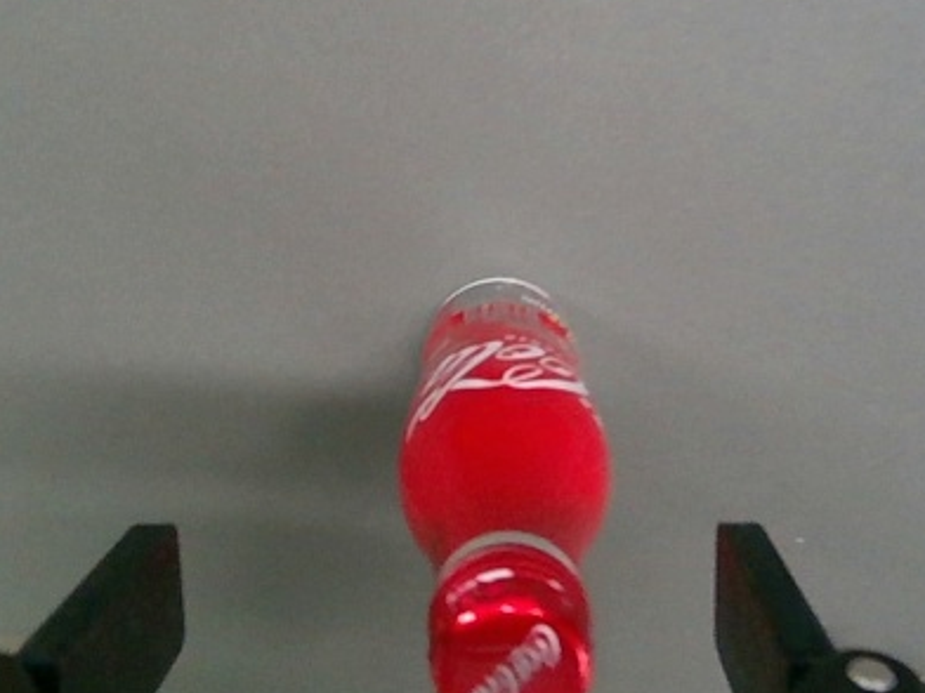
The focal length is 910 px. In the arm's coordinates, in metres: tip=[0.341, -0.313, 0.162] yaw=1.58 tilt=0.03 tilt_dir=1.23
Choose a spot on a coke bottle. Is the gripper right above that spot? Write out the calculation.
Coke bottle: pixel (501, 453)
Going straight down, the gripper lands at: (445, 448)
Offset right in the picture ≈ 0.011 m
Offset up in the picture ≈ 0.000 m
Picture right, in the arm's axes = (cos(yaw), sin(yaw)) = (cos(1.58), sin(1.58)) = (-0.009, 1.000)
Picture up, in the arm's axes = (-sin(yaw), cos(yaw)) = (-1.000, -0.009)
Move = offset right × picture right + offset up × picture up = 0.011 × (-0.009, 1.000) + 0.000 × (-1.000, -0.009) = (0.000, 0.011) m
Goal = tip + move = (0.341, -0.313) + (0.000, 0.011) = (0.341, -0.302) m
Distance to move = √(0.000² + 0.011²) = 0.011 m
Lined up (within 0.02 m)? 0.011 < 0.02, so yes
